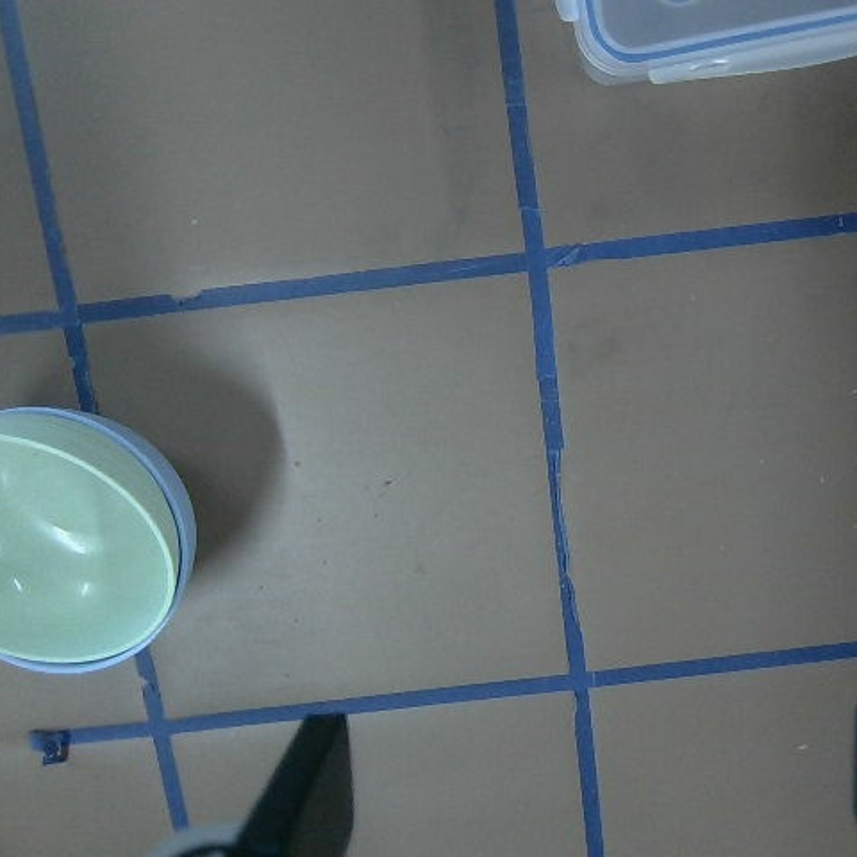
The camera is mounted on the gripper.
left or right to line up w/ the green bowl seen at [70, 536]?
left
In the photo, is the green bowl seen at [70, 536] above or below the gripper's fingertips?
above
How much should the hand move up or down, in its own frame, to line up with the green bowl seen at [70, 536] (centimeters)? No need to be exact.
down by 3 centimeters
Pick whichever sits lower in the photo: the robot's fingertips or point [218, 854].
point [218, 854]
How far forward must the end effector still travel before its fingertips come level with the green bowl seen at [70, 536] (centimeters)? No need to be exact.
27 centimeters
